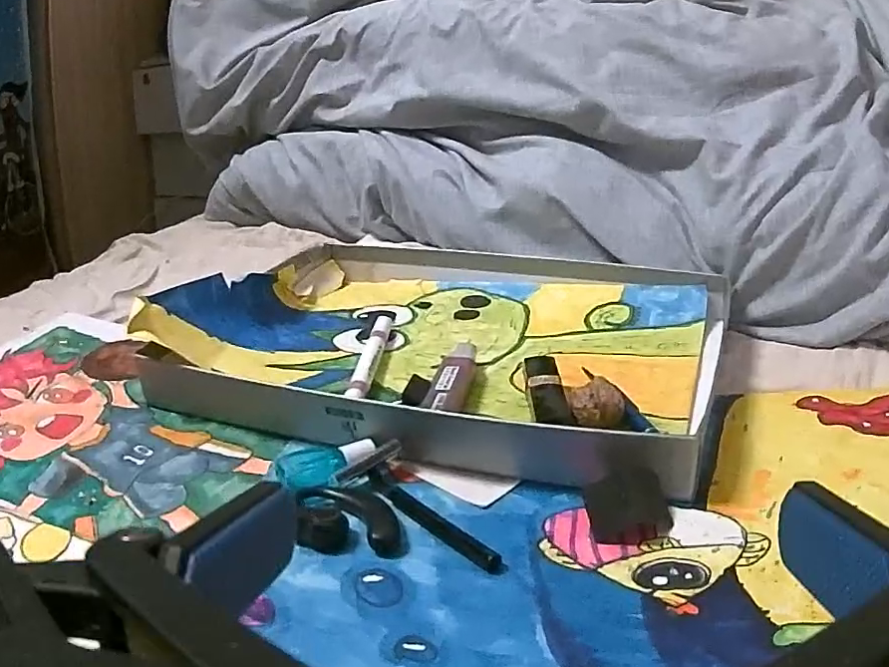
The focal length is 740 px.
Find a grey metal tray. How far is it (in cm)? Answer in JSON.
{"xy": [287, 410], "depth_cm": 38.7}
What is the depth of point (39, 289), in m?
0.63
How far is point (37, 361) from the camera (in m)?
0.47
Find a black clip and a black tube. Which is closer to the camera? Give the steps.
Black clip: pixel (627, 496), depth ≈ 32.7 cm
Black tube: pixel (546, 385), depth ≈ 40.9 cm
Compare the depths: 32.7 < 40.9
Answer: black clip
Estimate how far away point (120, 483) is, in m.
0.35
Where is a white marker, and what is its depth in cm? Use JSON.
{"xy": [368, 366], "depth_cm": 45.4}
